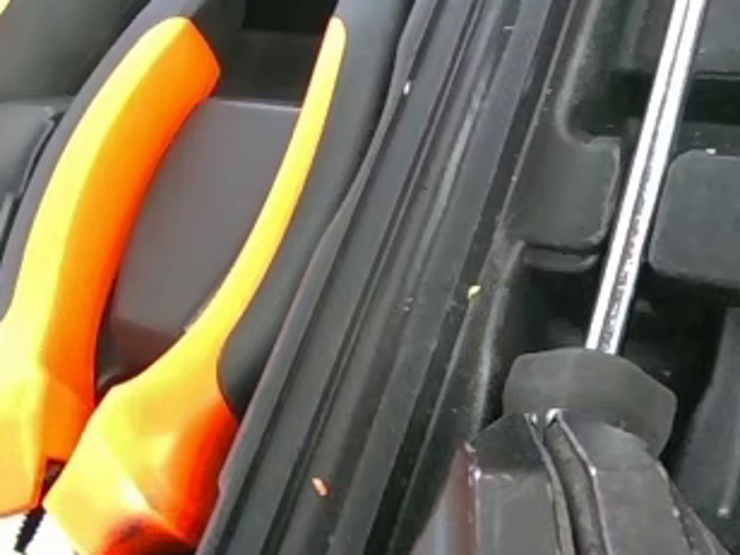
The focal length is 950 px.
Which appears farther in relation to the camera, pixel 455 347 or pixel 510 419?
pixel 455 347

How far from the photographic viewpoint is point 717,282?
0.369 ft

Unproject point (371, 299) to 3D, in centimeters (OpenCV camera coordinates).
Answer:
(0.0, 0.3, 12.0)

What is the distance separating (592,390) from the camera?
0.102 meters

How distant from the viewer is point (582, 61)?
0.453 feet

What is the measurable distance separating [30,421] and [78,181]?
3.9cm

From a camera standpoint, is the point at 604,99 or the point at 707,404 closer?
the point at 707,404

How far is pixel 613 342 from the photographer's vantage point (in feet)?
0.381

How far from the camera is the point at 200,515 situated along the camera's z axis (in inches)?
4.58

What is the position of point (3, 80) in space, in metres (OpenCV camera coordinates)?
(-0.061, -0.032, 0.170)

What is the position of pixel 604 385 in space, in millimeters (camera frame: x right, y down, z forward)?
(26, 12, 103)

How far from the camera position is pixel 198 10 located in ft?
0.551

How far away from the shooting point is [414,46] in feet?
0.458

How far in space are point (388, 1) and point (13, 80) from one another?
66 millimetres

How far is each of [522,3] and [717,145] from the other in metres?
0.034

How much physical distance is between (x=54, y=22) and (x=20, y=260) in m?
0.051

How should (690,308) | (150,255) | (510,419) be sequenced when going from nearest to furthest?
(510,419) → (690,308) → (150,255)

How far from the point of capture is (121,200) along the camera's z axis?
151mm

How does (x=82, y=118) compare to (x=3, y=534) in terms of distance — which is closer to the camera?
(x=3, y=534)

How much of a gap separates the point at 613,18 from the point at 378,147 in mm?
43

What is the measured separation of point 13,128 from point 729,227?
4.45 inches

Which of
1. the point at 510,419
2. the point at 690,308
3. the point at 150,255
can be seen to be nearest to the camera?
the point at 510,419

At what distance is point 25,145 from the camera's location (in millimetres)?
159
